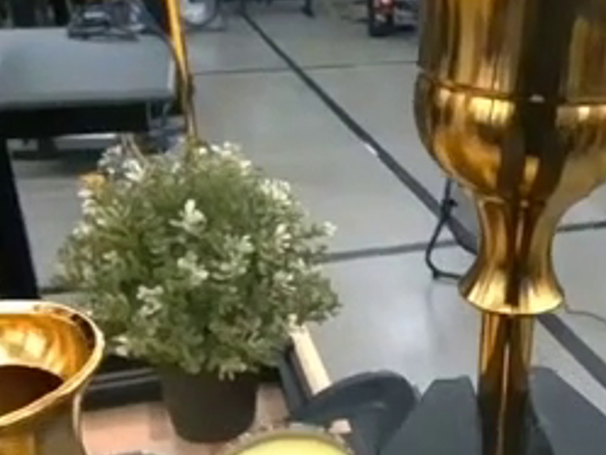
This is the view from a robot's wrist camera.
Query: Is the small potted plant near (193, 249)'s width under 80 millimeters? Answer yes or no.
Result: no
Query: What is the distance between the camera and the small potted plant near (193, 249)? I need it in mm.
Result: about 515 millimeters
